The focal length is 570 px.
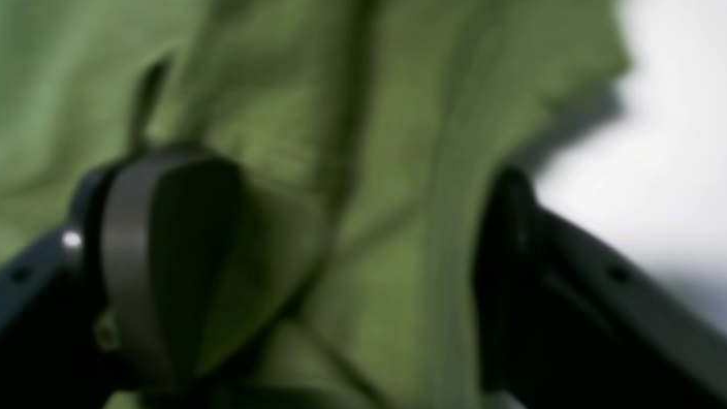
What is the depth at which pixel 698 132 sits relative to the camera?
0.371 feet

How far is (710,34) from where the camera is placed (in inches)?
4.41

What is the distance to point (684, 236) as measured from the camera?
114 millimetres

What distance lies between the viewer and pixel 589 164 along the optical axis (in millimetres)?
120

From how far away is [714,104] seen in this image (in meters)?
0.11

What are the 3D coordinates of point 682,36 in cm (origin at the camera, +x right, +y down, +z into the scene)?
(6.0, -3.2, 11.3)

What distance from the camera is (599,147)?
4.71 inches

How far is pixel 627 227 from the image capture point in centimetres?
11.7

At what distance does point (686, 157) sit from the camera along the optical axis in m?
0.11

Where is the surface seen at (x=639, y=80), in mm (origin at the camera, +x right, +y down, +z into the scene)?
(54, -24, 116)

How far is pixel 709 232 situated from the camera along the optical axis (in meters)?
0.11
